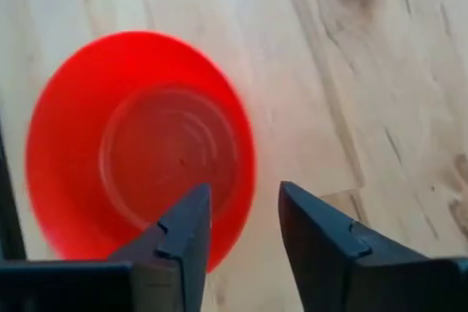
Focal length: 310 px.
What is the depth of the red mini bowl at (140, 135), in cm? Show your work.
True size ~ 12.4 cm
Opposite edges: (28, 139), (254, 157)
Size in pixels = sqrt((254 - 28)**2 + (157 - 139)**2) = 227 px
Distance from the camera = focal length * true size / size in pixels = 310 * 12.4 / 227 = 16.9 cm
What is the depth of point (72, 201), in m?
0.178
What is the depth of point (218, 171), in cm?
17.3
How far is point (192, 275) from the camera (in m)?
0.071
